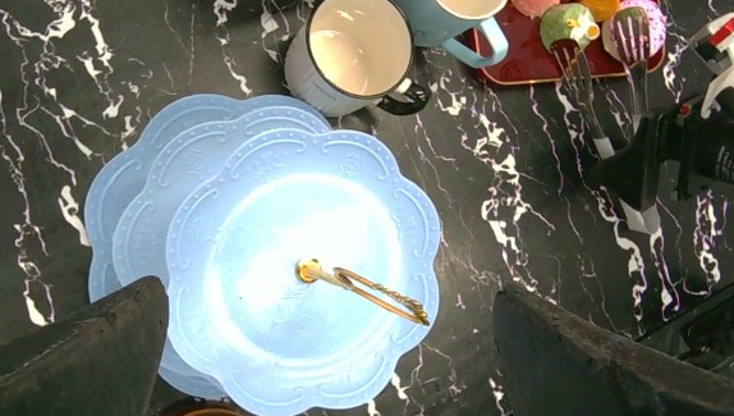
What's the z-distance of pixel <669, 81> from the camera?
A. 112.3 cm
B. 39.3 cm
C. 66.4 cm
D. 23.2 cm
C.
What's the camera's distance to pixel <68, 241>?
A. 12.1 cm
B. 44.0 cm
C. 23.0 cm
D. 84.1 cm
B.
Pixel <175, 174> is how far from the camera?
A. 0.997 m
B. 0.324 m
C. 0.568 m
B.
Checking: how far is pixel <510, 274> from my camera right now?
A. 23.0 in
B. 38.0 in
A.
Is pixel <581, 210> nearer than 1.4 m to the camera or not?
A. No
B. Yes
B.
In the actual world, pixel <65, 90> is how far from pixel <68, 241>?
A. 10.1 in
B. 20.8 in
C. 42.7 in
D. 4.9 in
D.
